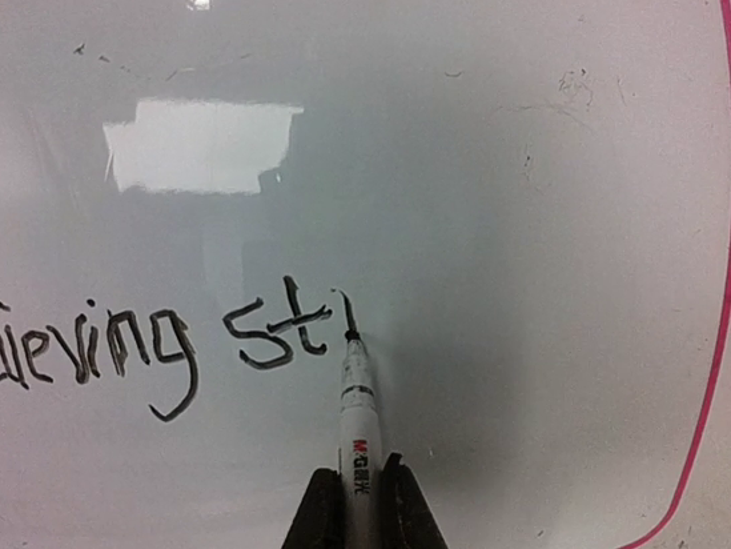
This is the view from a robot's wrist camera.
Of the marker at pixel <358, 435> and the point at <93, 493>, which is a longer way from the camera? -> The point at <93, 493> sits farther back.
